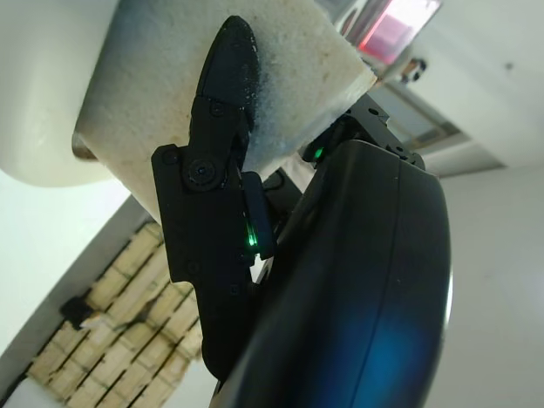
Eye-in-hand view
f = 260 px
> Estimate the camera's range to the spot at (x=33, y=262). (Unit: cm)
Roughly 41.5cm from the viewpoint.
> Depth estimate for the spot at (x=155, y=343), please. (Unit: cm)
Close to 276.5cm.
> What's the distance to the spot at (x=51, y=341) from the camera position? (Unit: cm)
About 263.0cm from the camera.
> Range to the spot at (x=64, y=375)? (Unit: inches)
I'd estimate 101.5in.
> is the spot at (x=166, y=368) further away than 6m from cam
No.
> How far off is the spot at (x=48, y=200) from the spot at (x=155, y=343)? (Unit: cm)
The distance is about 298.9cm.
